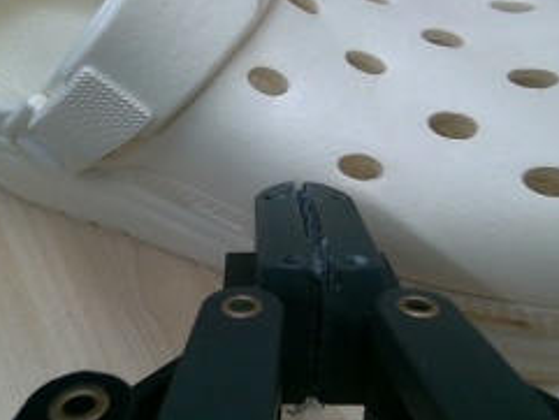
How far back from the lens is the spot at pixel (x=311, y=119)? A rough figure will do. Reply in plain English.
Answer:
Roughly 113 mm.
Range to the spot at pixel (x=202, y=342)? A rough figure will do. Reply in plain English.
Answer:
Approximately 65 mm.
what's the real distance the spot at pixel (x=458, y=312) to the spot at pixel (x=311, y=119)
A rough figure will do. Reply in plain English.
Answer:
Straight line: 56 mm.
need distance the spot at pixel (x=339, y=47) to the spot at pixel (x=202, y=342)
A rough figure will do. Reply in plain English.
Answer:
91 mm or so.
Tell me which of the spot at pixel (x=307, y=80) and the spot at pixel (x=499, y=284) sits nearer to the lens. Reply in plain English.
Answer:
The nearer one is the spot at pixel (x=499, y=284).
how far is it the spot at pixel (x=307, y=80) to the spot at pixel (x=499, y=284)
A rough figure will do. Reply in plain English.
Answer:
My estimate is 62 mm.
